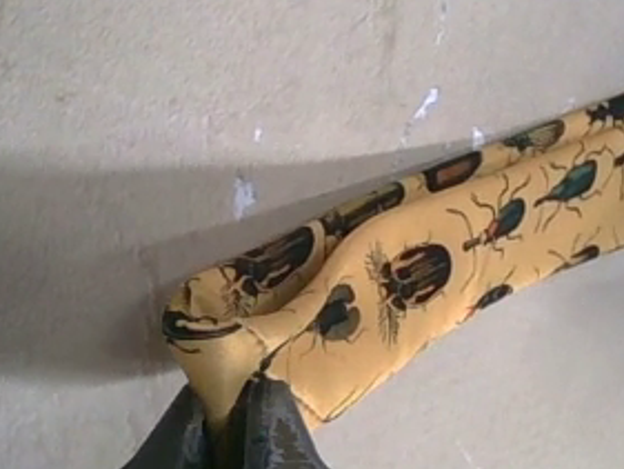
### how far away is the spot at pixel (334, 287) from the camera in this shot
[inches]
7.4 inches

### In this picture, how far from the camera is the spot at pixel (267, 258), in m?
0.187 meters

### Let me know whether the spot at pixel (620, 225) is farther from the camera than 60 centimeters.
no

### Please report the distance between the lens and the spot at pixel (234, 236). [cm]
18.9 centimeters

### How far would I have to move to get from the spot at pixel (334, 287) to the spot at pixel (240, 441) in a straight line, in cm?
6.8 centimeters

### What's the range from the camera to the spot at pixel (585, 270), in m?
0.276 meters

